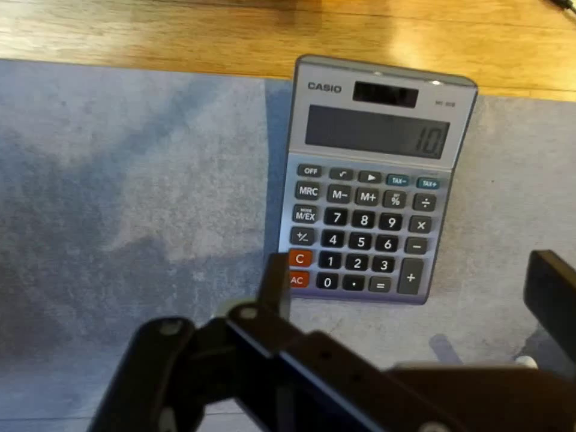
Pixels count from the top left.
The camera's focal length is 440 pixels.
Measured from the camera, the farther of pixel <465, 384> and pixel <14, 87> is pixel <14, 87>.
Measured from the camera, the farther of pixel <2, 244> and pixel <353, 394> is pixel <2, 244>.
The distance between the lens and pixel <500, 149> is 275 mm.
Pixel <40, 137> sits 262 mm from the camera.
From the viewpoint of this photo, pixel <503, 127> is 271 mm away.
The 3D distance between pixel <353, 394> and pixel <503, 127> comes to 247 mm.
